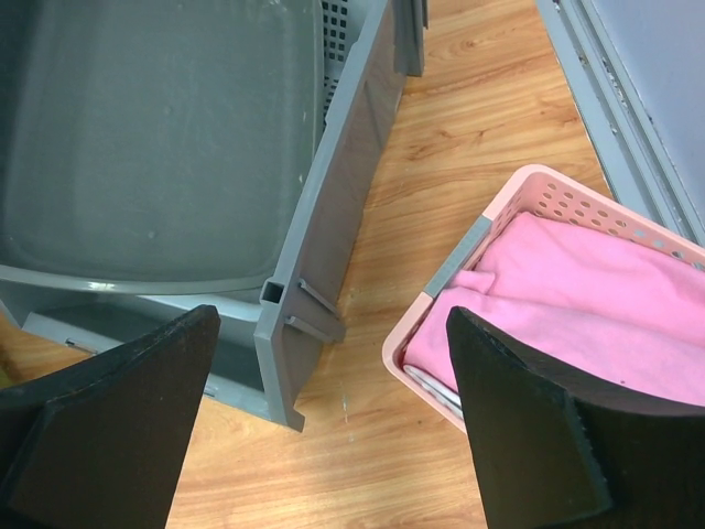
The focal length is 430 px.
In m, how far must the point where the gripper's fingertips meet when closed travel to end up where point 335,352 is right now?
0.28

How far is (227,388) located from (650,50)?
0.54 meters

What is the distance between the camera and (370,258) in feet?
1.46

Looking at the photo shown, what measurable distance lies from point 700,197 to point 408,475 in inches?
15.68

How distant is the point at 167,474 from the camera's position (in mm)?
112

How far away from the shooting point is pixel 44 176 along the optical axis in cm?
33.4

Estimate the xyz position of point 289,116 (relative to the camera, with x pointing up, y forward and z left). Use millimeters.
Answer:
(141, 413, 58)

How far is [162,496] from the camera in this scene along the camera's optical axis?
0.356 ft

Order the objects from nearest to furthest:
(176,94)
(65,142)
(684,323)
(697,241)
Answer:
(684,323) → (65,142) → (176,94) → (697,241)

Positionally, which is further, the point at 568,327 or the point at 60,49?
the point at 60,49

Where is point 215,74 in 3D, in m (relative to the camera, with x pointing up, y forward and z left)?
(0.180, 0.408, 0.129)

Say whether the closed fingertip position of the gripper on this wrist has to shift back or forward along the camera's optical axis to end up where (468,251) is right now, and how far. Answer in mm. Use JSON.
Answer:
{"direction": "forward", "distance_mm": 190}

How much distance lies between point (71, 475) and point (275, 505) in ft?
1.20

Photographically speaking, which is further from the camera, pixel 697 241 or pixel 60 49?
pixel 697 241

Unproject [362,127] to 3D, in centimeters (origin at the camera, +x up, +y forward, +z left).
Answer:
(11.2, 35.5, -1.1)

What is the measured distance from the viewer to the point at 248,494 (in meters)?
0.40

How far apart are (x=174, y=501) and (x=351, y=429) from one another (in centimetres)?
18.7

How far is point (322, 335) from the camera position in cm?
34.0

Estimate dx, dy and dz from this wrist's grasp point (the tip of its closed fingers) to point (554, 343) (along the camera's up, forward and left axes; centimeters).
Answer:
(-4.0, 16.5, -15.8)

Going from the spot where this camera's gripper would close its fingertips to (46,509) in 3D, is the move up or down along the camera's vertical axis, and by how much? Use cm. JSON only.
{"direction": "down", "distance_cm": 2.1}

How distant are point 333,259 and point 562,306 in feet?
0.62

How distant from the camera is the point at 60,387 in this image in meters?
0.08

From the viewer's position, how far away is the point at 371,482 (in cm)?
37.9

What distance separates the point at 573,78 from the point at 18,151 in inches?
21.35

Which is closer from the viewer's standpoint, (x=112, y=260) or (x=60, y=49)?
(x=112, y=260)

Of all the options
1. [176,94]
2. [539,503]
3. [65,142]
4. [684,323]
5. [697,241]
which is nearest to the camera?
[539,503]

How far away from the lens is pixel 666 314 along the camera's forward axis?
31.8 cm
